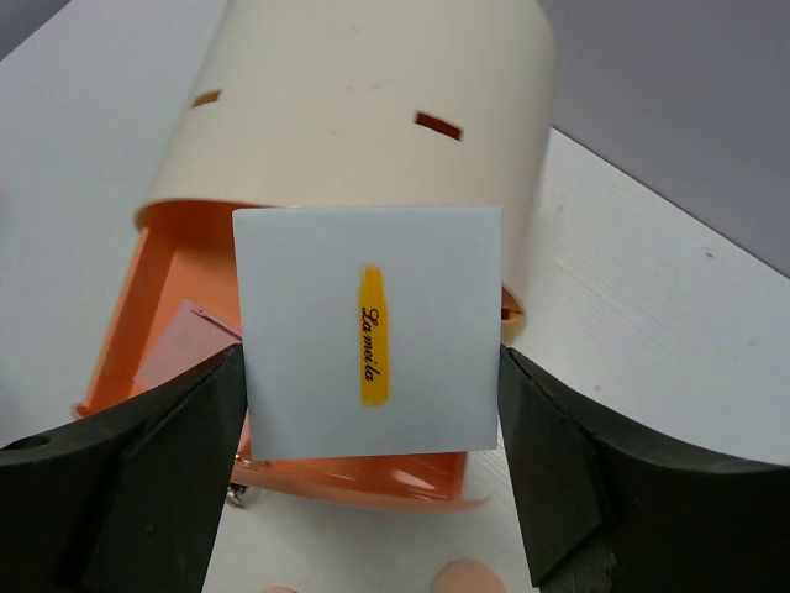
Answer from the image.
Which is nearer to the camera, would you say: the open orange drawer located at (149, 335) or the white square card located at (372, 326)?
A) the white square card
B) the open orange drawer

A

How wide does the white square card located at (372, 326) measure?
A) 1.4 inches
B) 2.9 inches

B

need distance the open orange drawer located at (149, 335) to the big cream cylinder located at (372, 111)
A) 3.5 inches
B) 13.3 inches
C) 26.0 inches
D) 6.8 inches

D

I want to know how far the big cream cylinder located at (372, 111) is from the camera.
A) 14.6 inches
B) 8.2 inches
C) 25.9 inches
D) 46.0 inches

B

